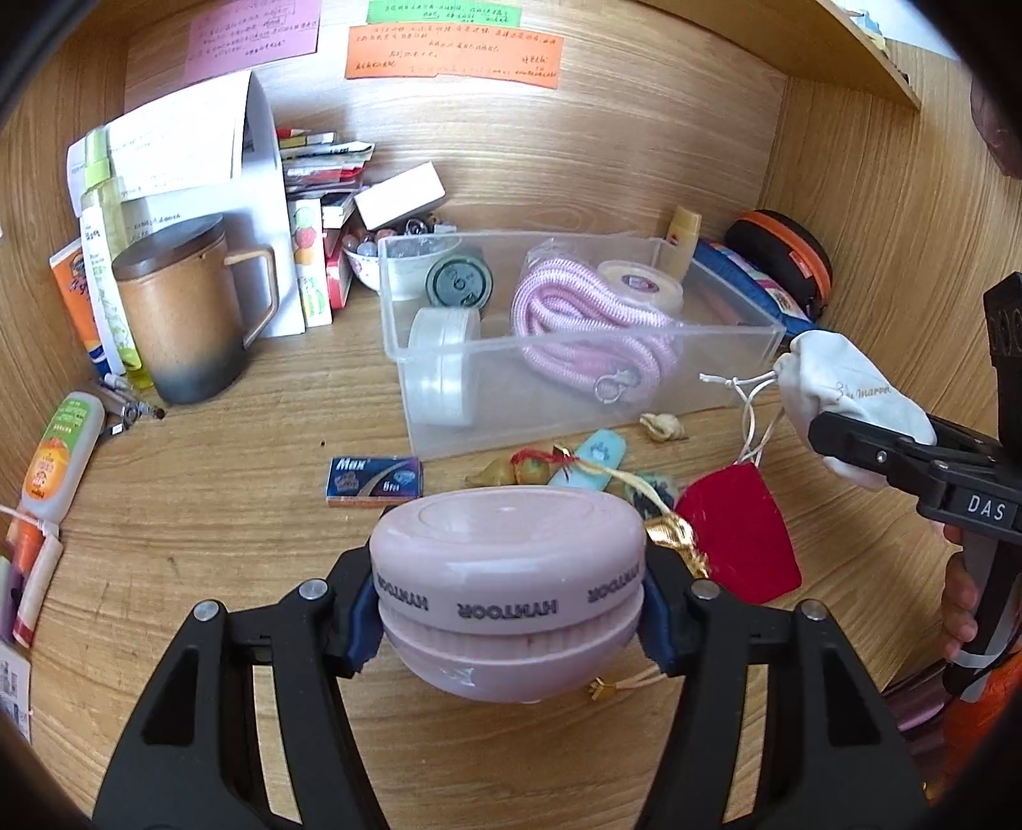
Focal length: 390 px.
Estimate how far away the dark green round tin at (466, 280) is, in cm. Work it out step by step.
Actual size ≈ 4.0 cm
Endpoints: (427, 275), (493, 285)
Size in the image = √((493 - 427)² + (285 - 275)²) = 67 px
Depth = focal length × actual size / size in the image = 390 × 4.0 / 67 = 23.3 cm
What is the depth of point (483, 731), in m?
0.11
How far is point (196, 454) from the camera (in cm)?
18.2
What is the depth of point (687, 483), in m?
0.21
